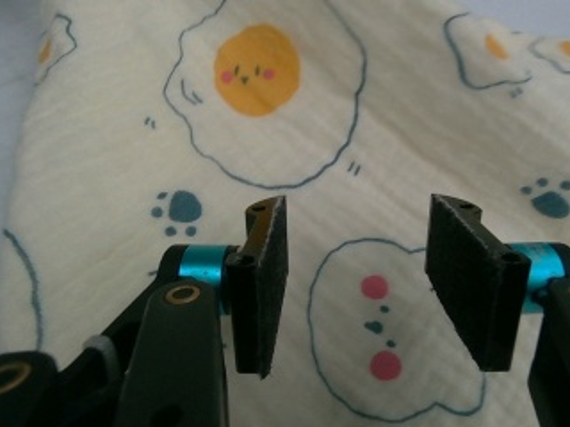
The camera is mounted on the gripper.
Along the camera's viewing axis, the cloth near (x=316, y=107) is 155 millimeters out.
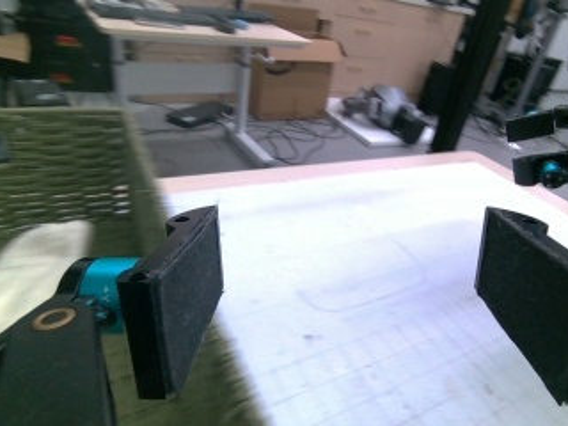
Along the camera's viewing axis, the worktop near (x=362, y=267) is 399 millimeters out.
